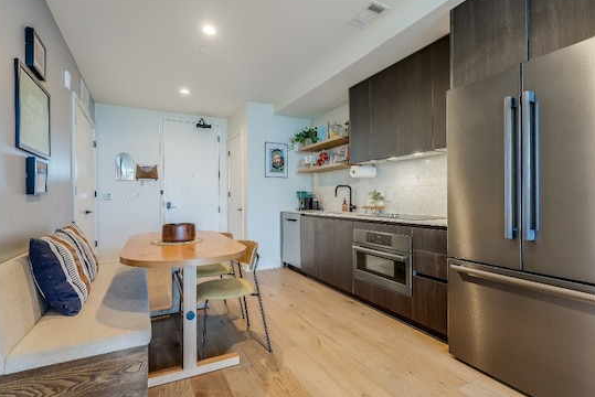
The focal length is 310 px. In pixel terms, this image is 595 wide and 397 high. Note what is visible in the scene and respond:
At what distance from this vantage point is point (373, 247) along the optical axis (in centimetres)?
290

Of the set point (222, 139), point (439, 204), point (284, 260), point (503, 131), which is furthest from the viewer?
point (222, 139)

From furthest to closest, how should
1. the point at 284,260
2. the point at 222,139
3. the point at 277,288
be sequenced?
the point at 222,139 > the point at 284,260 > the point at 277,288

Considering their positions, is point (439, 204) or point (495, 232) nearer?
point (495, 232)

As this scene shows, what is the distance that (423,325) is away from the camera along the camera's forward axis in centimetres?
244

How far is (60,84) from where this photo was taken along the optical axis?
2.79 metres

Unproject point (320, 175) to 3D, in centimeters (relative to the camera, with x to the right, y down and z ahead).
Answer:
(38, -36, 498)

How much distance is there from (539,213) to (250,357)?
1940 mm

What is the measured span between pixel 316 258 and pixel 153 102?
3409 millimetres

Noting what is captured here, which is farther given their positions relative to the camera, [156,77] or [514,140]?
[156,77]

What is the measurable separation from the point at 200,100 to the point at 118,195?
78.0 inches

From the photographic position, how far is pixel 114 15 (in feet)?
8.41

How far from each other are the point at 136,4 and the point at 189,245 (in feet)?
6.12

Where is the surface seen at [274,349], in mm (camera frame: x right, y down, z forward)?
(-163, 1078, 2231)

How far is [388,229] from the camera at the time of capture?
2728mm

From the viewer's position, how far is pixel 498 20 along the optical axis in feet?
6.02

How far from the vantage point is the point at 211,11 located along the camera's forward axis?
2.48m

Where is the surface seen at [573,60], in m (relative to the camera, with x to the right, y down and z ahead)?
(1.32, -0.66, 1.45)

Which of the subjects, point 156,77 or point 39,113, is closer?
point 39,113

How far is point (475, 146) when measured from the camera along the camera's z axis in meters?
1.90

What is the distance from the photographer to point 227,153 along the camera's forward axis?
224 inches

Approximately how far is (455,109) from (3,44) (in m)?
2.61

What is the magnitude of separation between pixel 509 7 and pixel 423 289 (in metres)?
1.92
